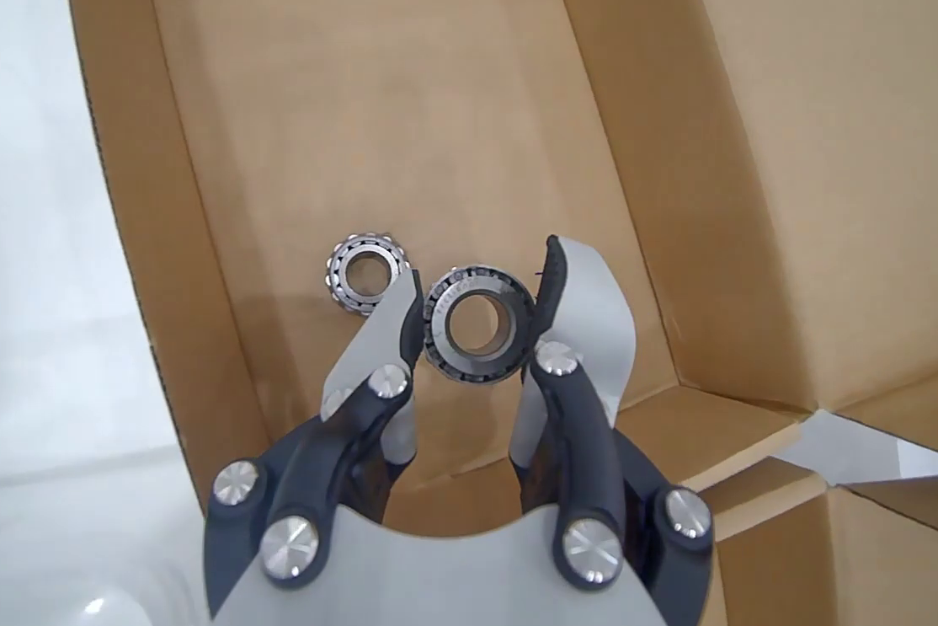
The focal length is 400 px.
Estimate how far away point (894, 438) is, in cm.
12.8
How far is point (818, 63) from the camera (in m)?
0.144
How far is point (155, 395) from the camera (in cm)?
16.8
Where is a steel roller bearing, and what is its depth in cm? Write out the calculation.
Pixel: (503, 354)
Edge pixels: (474, 383), (482, 265)
Span in pixels = √((482 − 474)² + (383 − 265)²) = 118 px
Real span ≈ 3.6 cm
Distance from the camera = focal length × real span / span in pixels = 400 × 3.6 / 118 = 12.2 cm
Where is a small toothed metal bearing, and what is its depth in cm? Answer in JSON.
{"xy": [381, 246], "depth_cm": 17.3}
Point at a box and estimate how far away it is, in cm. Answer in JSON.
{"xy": [474, 51], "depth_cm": 19.6}
